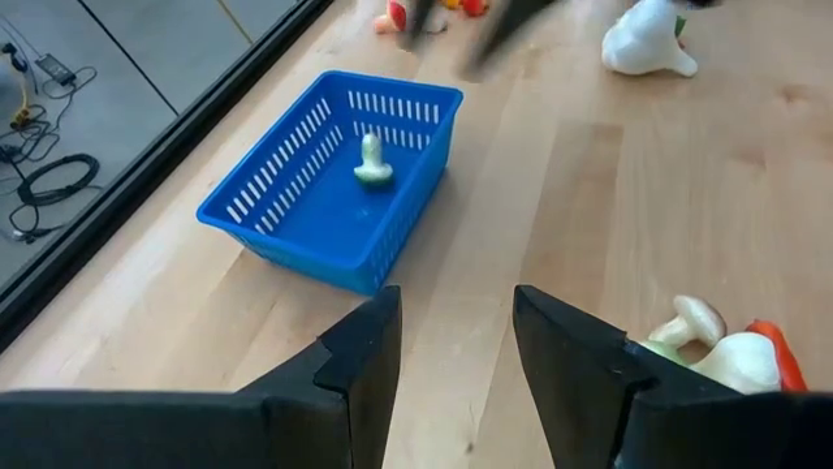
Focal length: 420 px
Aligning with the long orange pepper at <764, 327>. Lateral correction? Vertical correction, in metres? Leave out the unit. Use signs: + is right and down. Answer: (0.164, 0.059)
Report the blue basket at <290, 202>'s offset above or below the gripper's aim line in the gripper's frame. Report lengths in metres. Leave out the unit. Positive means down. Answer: 0.024
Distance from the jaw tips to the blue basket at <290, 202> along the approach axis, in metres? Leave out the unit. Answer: 0.196
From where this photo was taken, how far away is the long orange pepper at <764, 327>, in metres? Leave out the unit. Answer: 0.212
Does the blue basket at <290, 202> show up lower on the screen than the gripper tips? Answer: no
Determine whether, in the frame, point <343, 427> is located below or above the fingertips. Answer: below
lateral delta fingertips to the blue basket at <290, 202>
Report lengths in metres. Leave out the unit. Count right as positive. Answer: -0.103
